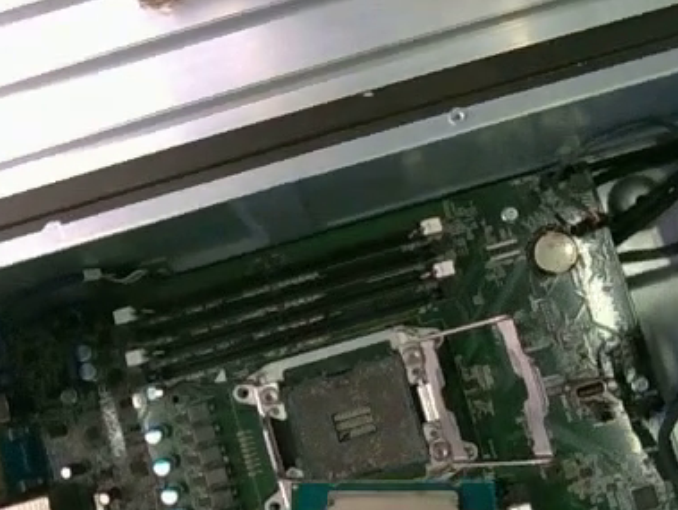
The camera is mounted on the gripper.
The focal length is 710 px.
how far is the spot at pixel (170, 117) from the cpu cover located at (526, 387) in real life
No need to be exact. About 0.22 m.
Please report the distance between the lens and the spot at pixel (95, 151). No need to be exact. About 0.37 m.
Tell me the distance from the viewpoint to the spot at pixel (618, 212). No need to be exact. About 0.36 m.
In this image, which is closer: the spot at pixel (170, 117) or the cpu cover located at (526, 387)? The cpu cover located at (526, 387).
